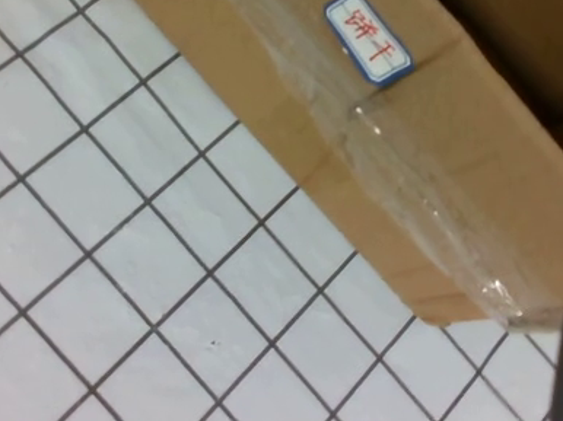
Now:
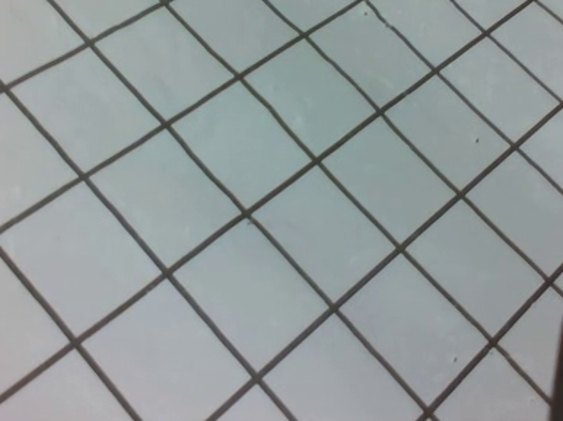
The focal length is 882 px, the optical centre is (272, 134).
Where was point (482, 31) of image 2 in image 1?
[16, 176]
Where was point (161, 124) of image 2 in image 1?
out of view
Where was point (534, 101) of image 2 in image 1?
[58, 255]
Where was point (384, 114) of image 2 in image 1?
out of view
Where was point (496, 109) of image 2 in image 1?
[12, 271]
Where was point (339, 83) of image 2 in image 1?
out of view
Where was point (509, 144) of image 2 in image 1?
[17, 310]
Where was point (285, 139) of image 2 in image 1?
out of view
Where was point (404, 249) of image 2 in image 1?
out of view
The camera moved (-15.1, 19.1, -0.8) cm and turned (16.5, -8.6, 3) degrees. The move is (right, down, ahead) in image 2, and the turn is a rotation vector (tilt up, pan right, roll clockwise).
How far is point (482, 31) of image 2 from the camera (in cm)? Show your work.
Same point in image 1: (16, 176)
Lens distortion: small
With the camera's turn undone = (16, 176) rotated by (-16.5, 8.6, -3) degrees = (154, 447)
Disparity in y = 447 - 31 = 416 px
Pixels from centre = 447 - 134 = 313 px
Depth = (focal length * move down - pixels from centre * move ahead) / disparity = (882 * 19.1 - 313 * (-0.8)) / 416 = (16846.2 - (-250.4)) / 416 = 17096.6 / 416 = 41.1 cm
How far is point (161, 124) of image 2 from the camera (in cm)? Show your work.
Same point in image 1: out of view, so can't triangulate
Depth by eye: about 34.3 cm
